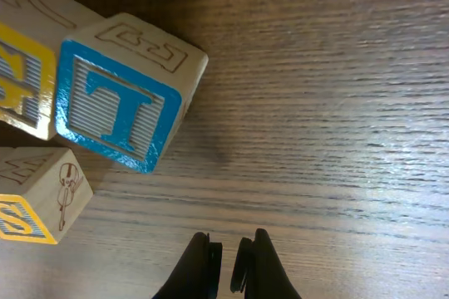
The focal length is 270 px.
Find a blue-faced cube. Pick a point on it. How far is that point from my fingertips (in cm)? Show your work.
Where the fingertips would meet: pixel (212, 247), depth ≈ 9.5 cm
Blue-faced cube: pixel (130, 70), depth ≈ 6.1 cm
Ahead = object depth − fingertip depth = 6.1 − 9.5 = -3.4 cm
Right of the fingertips ≈ -1.8 cm
Down from the fingertips ≈ -5.3 cm
Distance = √(ahead² + right² + down²) = √((-3.4)² + (-1.8)² + (-5.3)²) = 6.5 cm
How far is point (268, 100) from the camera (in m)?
0.091
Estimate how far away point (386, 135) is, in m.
0.090
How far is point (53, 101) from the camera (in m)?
0.070
